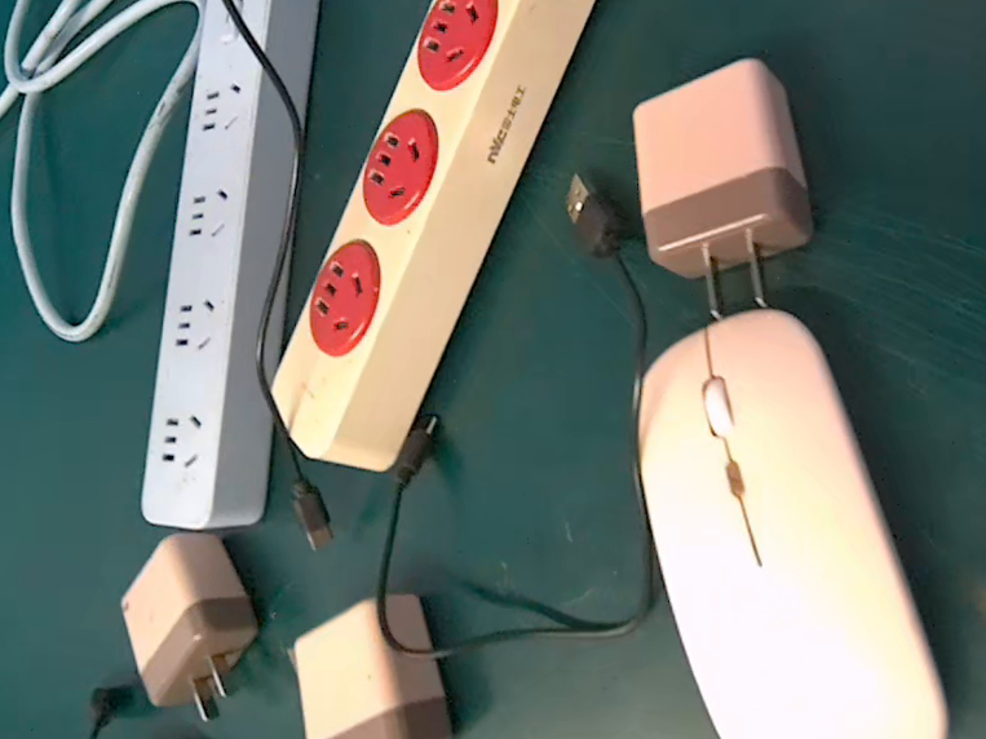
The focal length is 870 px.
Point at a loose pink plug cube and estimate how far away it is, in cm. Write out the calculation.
Position in the image: (721, 164)
Edge pixels: (694, 80), (740, 264)
Size in pixels = √((740 − 694)² + (264 − 80)²) = 190 px
Physical size ≈ 4.9 cm
Distance from the camera = focal length × physical size ÷ size in pixels = 870 × 4.9 ÷ 190 = 22.4 cm
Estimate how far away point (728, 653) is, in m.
0.213
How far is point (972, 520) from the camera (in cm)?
20.7
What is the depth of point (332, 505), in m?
0.324
